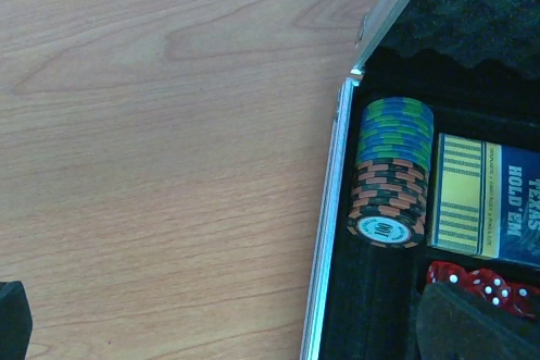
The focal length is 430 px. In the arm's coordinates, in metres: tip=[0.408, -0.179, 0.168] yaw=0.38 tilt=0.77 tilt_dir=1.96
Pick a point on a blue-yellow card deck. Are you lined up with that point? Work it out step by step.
Blue-yellow card deck: at (503, 197)
Where the gripper would land, going straight down: (227, 305)
Offset right in the image ≈ 0.152 m
Offset up in the image ≈ 0.054 m
Image right, in the arm's axes = (cos(yaw), sin(yaw)) = (cos(0.38), sin(0.38)) = (0.929, 0.371)
Image up, in the arm's axes = (-sin(yaw), cos(yaw)) = (-0.371, 0.929)
Move = offset right × image right + offset up × image up = 0.152 × (0.929, 0.371) + 0.054 × (-0.371, 0.929) = (0.121, 0.107) m
Target = tip + move = (0.408, -0.179) + (0.121, 0.107) = (0.529, -0.072) m
Length of the move = √(0.121² + 0.107²) = 0.162 m
Lined up (within 0.02 m)? 0.162 ≥ 0.02, so no
